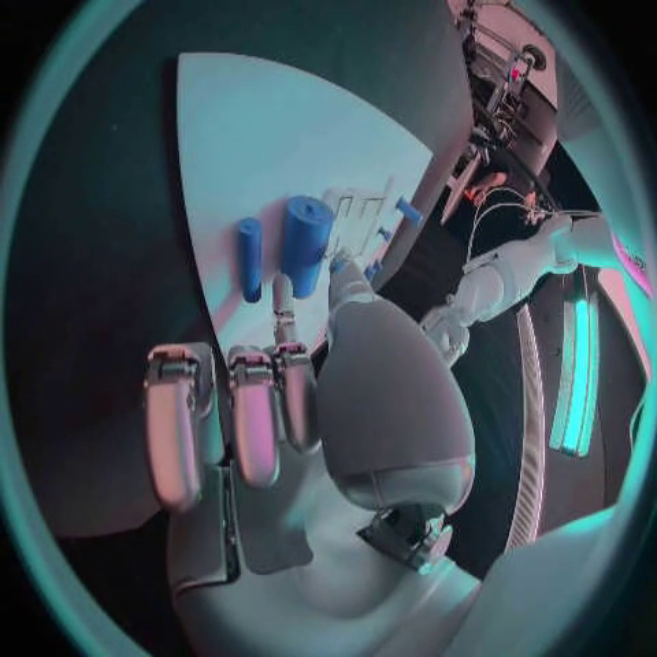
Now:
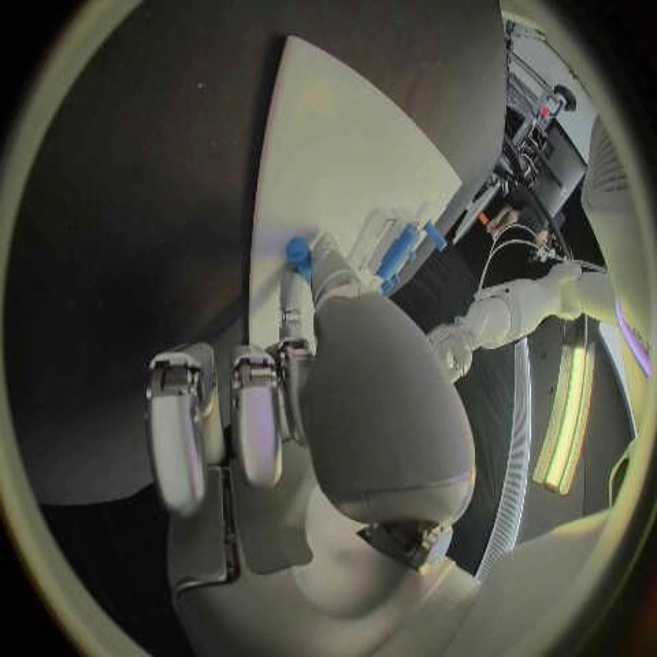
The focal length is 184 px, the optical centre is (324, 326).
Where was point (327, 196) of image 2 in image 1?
[267, 185]
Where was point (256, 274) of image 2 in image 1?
[209, 277]
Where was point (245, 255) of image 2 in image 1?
[195, 260]
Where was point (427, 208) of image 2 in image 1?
[395, 182]
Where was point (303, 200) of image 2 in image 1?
[240, 195]
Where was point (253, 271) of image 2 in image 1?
[206, 274]
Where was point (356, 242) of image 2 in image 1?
hidden
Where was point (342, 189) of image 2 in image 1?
[283, 176]
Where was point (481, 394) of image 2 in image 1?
[486, 370]
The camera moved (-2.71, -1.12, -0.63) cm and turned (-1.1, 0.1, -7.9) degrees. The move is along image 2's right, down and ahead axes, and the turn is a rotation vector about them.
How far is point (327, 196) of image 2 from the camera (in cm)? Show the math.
In image 1: (267, 185)
Lens distortion: too large to triangulate
Estimated depth ≈ 10.2 cm
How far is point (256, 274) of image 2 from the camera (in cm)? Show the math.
In image 1: (209, 277)
Lens distortion: too large to triangulate
Estimated depth ≈ 10.9 cm
